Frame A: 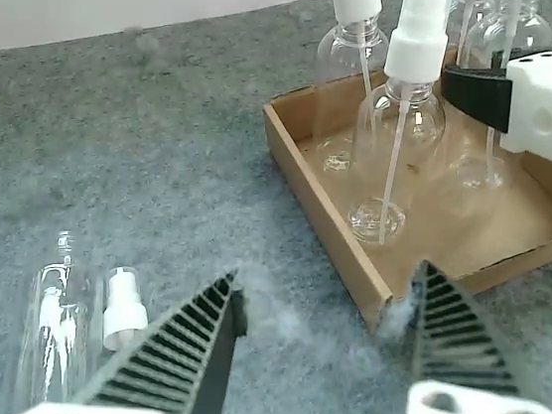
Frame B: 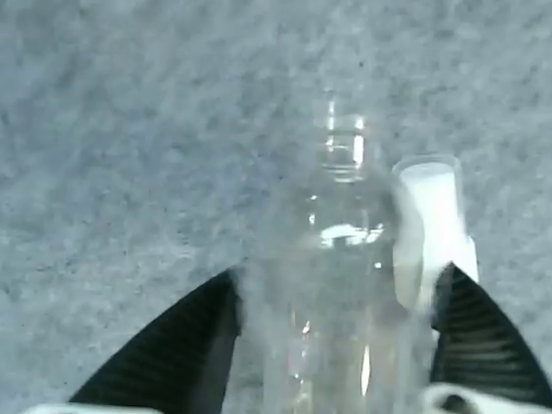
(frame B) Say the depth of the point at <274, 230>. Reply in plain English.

The point at <274, 230> lies at roughly 126 millimeters from the camera.

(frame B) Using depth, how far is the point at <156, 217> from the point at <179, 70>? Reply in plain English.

Taking depth into account, the point at <156, 217> and the point at <179, 70> are 41 millimeters apart.

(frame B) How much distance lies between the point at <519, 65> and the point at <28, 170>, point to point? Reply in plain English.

A string stretched from the point at <519, 65> to the point at <28, 170> would measure 127 millimeters.

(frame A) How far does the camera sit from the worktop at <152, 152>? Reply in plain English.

The worktop at <152, 152> appears at a camera distance of 323 millimeters.

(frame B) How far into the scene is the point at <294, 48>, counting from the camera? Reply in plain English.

The point at <294, 48> appears at a camera distance of 107 millimeters.

